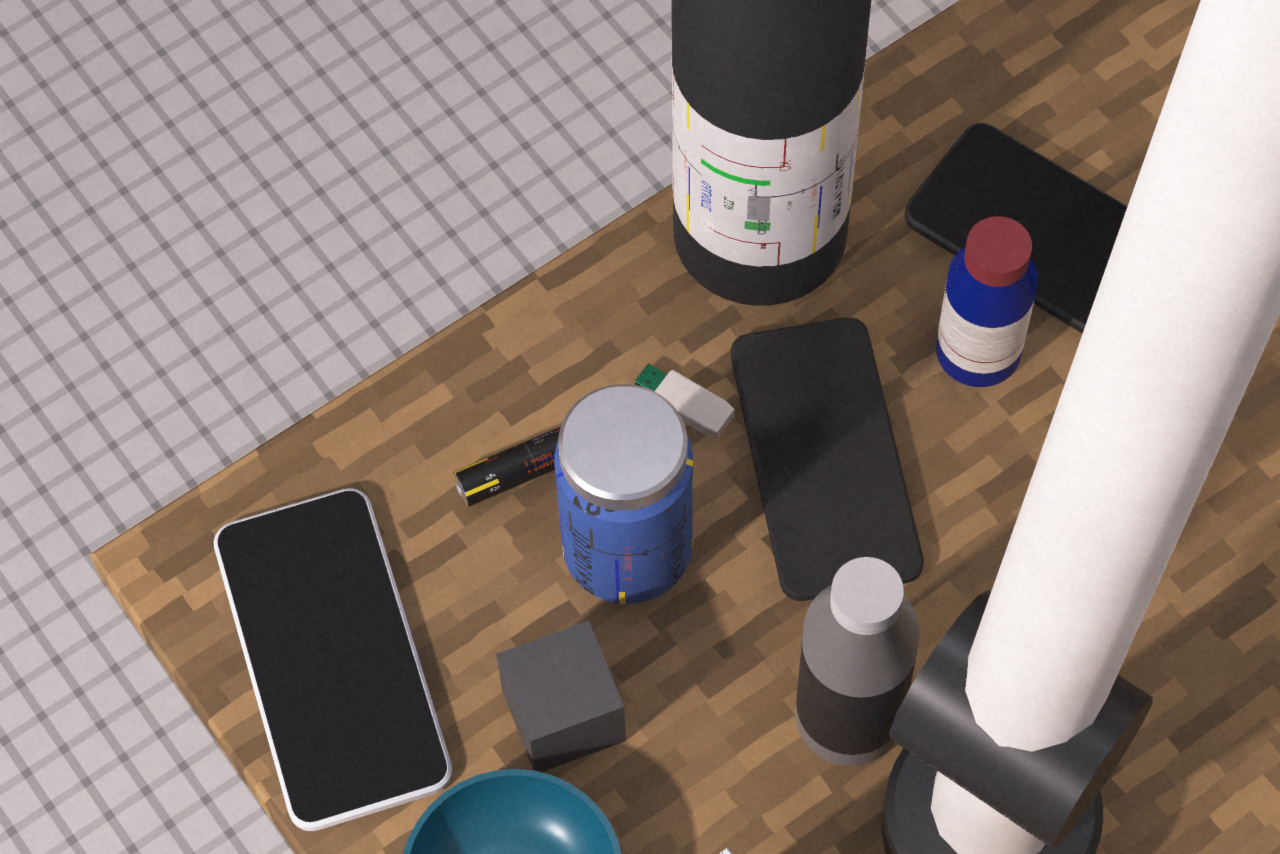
[INFO] distance camera to the phone seen at (824, 453) (m): 1.38
[INFO] the spot at (263, 798) depth (from camera) (m): 1.32
[INFO] dist the bottle seen at (987, 304) to the spot at (20, 99) (m): 1.46
[INFO] direct distance the phone seen at (824, 453)–the plug seen at (689, 400) (m): 0.07
[INFO] depth reading for the plug seen at (689, 400) (m): 1.39
